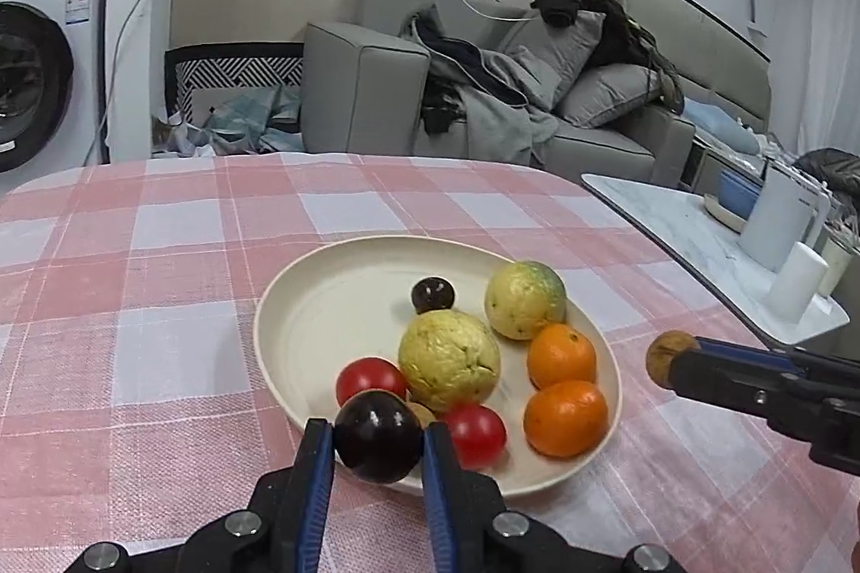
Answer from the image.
Where would the orange at column 569, row 414 land, top or bottom, once the image is given a quarter-turn clockwise?
bottom
If a tool must reach the orange at column 569, row 414 from the side not facing the dark round fruit at column 379, row 435, is that left or right, from the camera's view?
right
